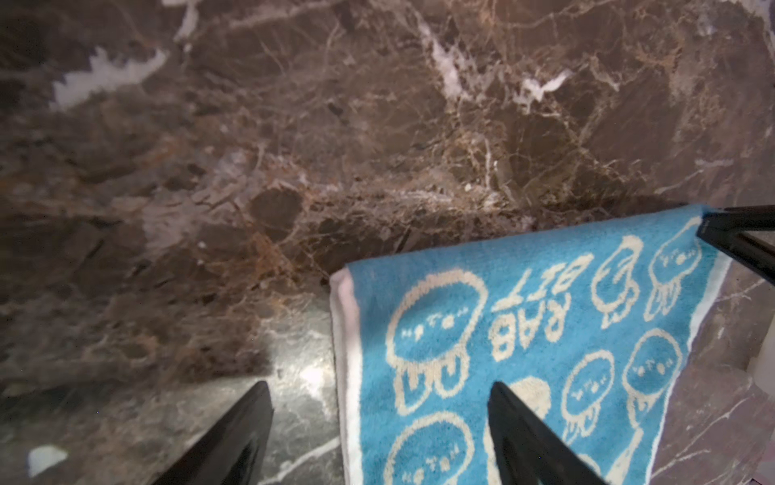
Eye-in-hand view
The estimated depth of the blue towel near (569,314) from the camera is 0.15m.
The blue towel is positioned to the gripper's right.
